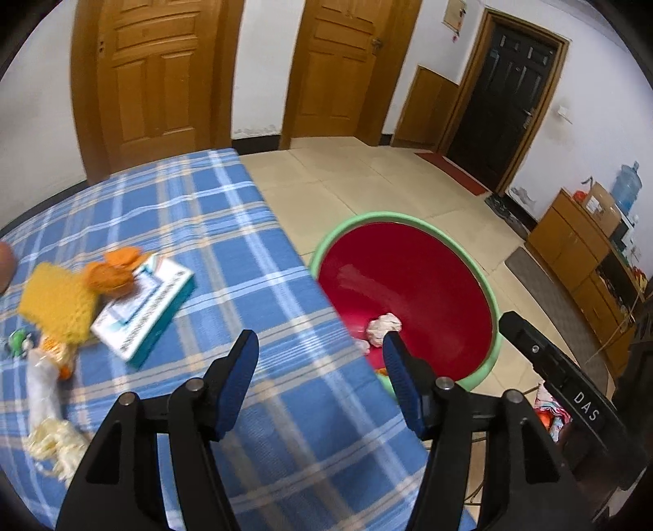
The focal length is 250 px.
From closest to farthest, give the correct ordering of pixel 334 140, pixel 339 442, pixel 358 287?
pixel 339 442 → pixel 358 287 → pixel 334 140

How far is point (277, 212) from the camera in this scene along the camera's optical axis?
1.172 metres

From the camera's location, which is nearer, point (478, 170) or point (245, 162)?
point (245, 162)

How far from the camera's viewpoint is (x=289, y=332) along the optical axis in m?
0.184

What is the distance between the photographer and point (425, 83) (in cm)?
167.9

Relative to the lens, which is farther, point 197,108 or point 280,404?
point 197,108

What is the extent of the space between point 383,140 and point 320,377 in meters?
2.375

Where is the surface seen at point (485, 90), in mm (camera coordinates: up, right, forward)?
(1872, 1694, 1696)

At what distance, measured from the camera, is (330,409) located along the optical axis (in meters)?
0.151

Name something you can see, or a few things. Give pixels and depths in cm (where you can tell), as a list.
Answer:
- crumpled wrapper [45, 408]
- low wooden cabinet [580, 261]
- yellow foam net [54, 304]
- blue plaid tablecloth [212, 228]: 23.6 cm

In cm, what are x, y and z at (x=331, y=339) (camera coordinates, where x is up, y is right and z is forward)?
(-5.3, 0.6, 18.6)

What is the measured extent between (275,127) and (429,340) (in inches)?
63.29

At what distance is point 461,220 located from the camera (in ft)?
4.956

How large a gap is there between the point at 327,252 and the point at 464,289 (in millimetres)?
202

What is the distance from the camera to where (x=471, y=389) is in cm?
18.3

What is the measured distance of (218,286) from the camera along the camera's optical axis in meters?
0.196

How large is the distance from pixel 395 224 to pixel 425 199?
4.740 feet

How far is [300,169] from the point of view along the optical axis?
149.5cm
